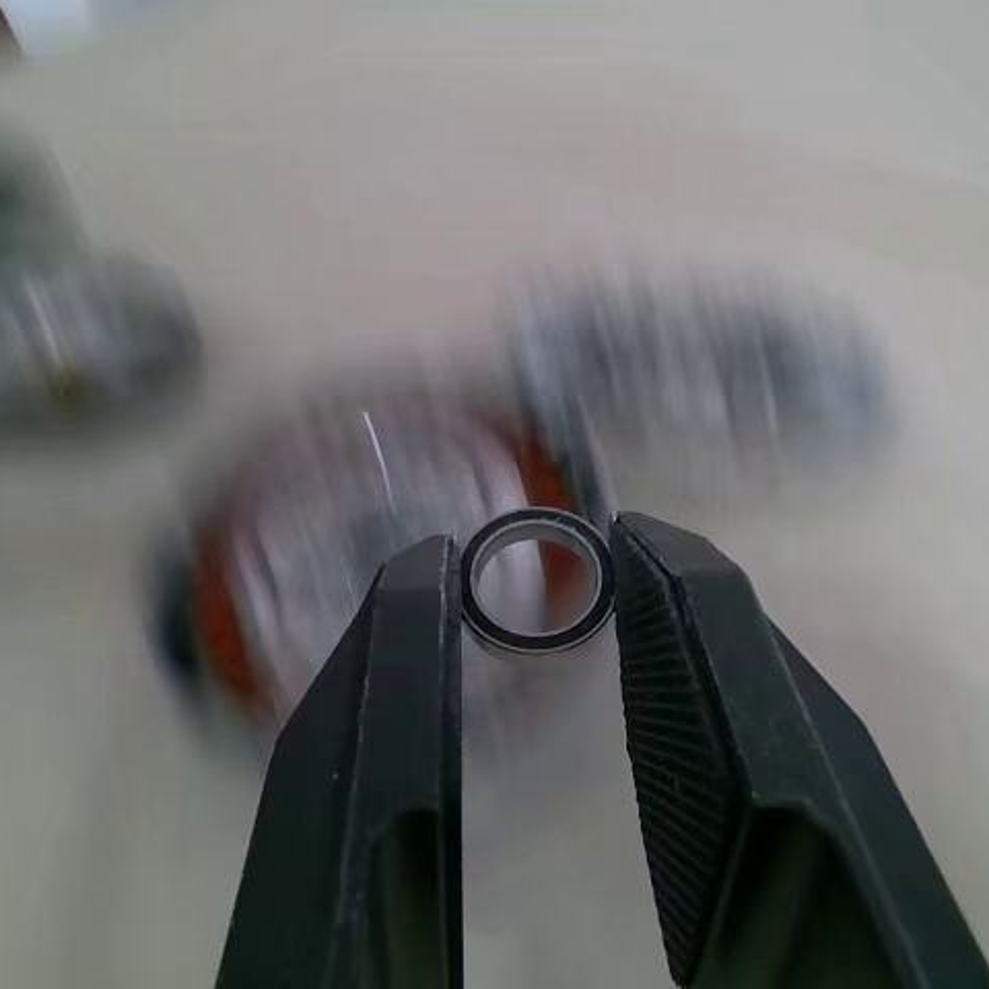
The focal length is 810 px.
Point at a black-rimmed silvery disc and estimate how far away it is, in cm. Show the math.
Location: (505, 639)
Edges: (538, 507), (538, 654)
Size in the image = 654 − 507 = 147 px
Real size ≈ 1.8 cm
Distance = focal length × real size / size in the image = 810 × 1.8 / 147 = 9.9 cm
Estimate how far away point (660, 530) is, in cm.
8.9
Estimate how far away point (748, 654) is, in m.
0.066
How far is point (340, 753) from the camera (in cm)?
6.4
